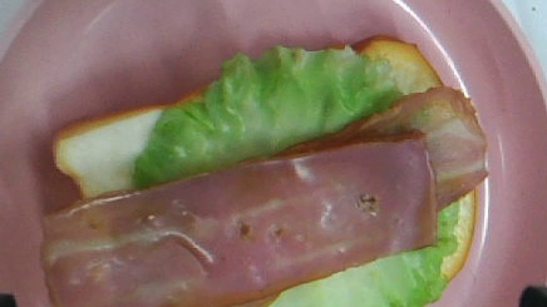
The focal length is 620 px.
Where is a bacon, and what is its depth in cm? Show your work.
Location: (138, 262)
Edge pixels: (47, 284), (434, 193)
Size in the image = √((434 − 47)² + (284 − 193)²) = 398 px
Physical size ≈ 12.5 cm
Depth = focal length × physical size / size in the image = 620 × 12.5 / 398 = 19.5 cm
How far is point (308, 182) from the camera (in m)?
0.196
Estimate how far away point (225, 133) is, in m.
0.191
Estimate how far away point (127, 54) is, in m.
0.203
